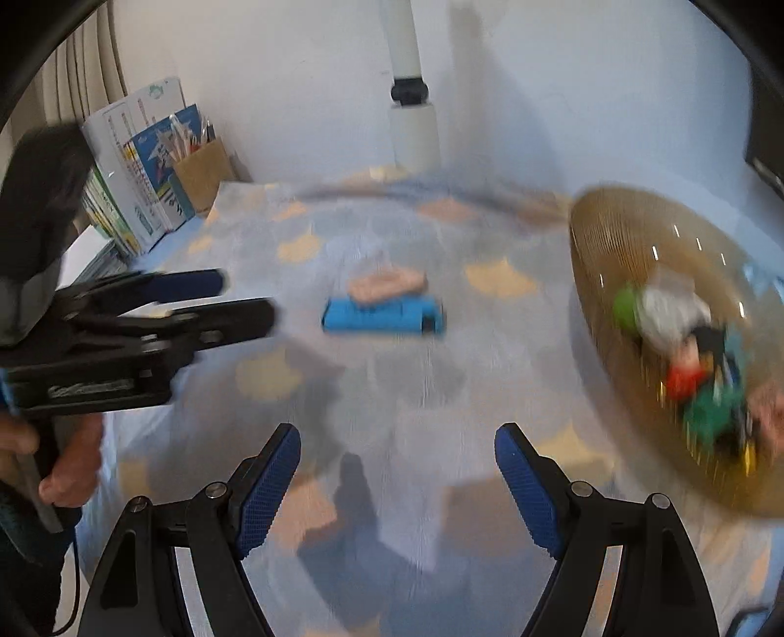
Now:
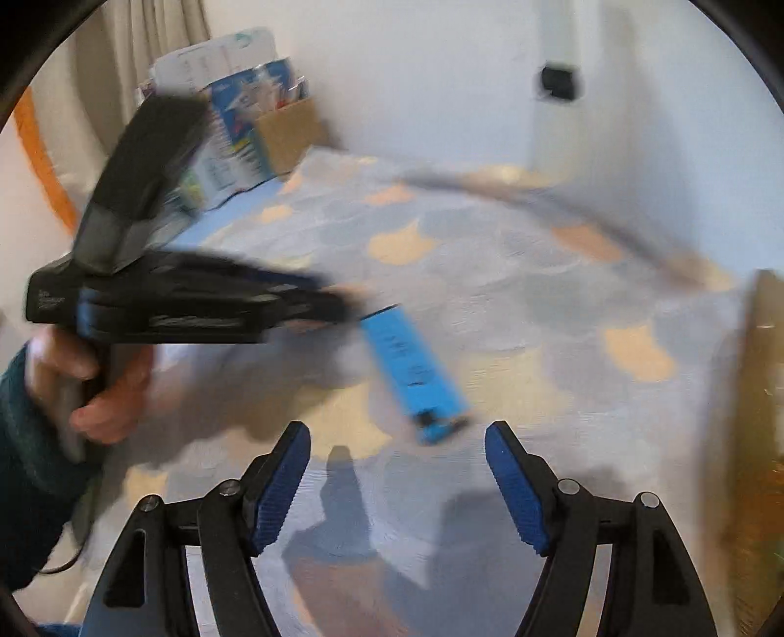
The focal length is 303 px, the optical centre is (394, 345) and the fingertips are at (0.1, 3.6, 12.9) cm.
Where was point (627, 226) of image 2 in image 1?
[482, 189]
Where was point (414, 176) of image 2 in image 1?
[307, 191]
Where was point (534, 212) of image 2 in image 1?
[402, 198]
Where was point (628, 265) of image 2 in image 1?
[485, 221]
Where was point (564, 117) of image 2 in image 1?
[416, 117]
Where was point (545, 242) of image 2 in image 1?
[413, 219]
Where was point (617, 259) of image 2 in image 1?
[475, 218]
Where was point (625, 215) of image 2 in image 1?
[480, 181]
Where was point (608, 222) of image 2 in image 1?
[464, 191]
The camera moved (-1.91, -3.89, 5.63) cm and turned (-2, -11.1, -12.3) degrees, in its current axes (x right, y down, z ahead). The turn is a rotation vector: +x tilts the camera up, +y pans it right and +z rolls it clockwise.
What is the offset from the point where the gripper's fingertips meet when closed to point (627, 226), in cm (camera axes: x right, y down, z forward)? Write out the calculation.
In image 1: (482, 189)
Lens distortion: too large to triangulate
Depth ≈ 16.9 cm
Right of the camera ≈ 18.1 cm
Down from the camera ≈ -9.2 cm
Offset = (right, down, depth) - fingertips = (18.1, -9.2, 16.9) - (0.1, 3.6, 12.9) = (18.0, -12.8, 4.0) cm
Would the fingertips close on that exact spot? no
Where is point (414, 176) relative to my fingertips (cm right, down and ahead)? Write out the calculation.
In image 1: (307, 191)
Lens distortion: too large to triangulate
Depth ≈ 26.8 cm
Right of the camera ≈ 1.9 cm
Down from the camera ≈ -16.8 cm
Offset = (right, down, depth) - fingertips = (1.9, -16.8, 26.8) - (0.1, 3.6, 12.9) = (1.8, -20.4, 13.9) cm
Would the fingertips close on that exact spot? no
